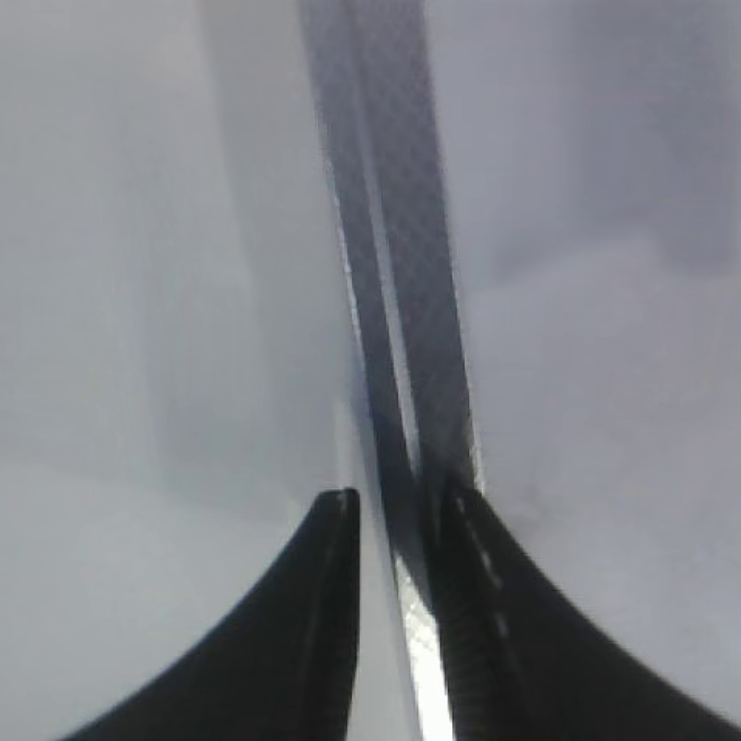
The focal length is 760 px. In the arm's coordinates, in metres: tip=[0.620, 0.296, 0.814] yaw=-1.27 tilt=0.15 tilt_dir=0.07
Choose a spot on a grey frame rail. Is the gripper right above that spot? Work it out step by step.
Grey frame rail: at (408, 357)
Where the gripper would land: (401, 551)
Error right in the picture ~ 0.001 m
Error up in the picture ~ 0.033 m
Picture right, in the arm's axes = (cos(yaw), sin(yaw)) = (cos(-1.27), sin(-1.27)) = (0.296, -0.955)
Picture up, in the arm's axes = (-sin(yaw), cos(yaw)) = (0.955, 0.296)
Move = error right * picture right + error up * picture up = 0.001 * (0.296, -0.955) + 0.033 * (0.955, 0.296) = (0.032, 0.009) m
New position = tip + move = (0.620, 0.296) + (0.032, 0.009) = (0.652, 0.305) m
Length of the move = sqrt(0.032**2 + 0.009**2) = 0.033 m
Lined up (within 0.02 m)? 0.033 >= 0.02, so no
